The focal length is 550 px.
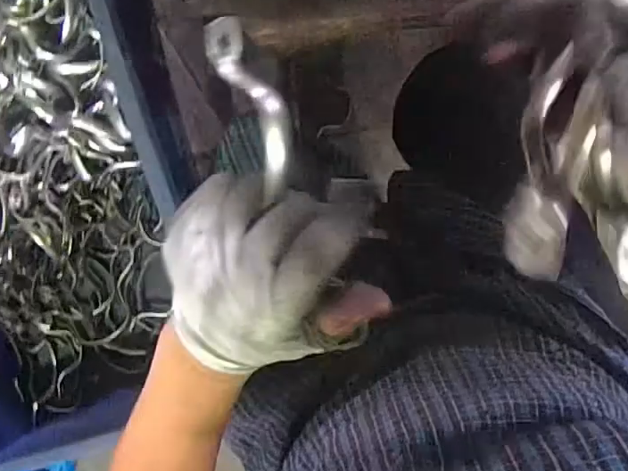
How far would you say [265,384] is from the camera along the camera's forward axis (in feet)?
1.447

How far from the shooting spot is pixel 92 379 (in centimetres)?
60.8

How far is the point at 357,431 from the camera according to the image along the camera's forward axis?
353 mm

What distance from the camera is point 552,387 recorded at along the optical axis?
33.3cm

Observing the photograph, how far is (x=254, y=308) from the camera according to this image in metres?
0.219

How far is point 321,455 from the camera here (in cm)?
36.6

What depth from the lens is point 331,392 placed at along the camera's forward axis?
16.22 inches

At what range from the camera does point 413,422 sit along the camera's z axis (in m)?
0.327
